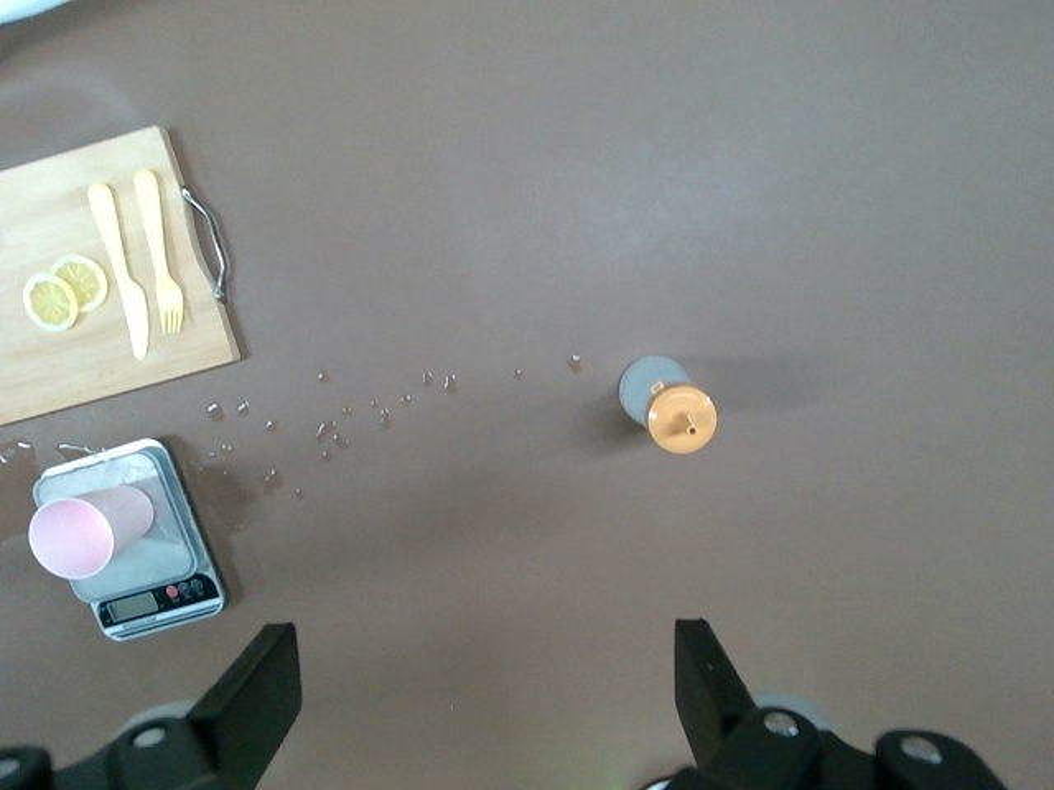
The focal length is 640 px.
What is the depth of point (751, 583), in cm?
67.8
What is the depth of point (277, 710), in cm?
13.7
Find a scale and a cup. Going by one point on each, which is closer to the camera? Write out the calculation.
Scale: at (158, 585), depth ≈ 67.6 cm
Cup: at (78, 534), depth ≈ 57.1 cm
Depths: 57.1 < 67.6
Closer: cup
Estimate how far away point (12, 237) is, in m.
0.640
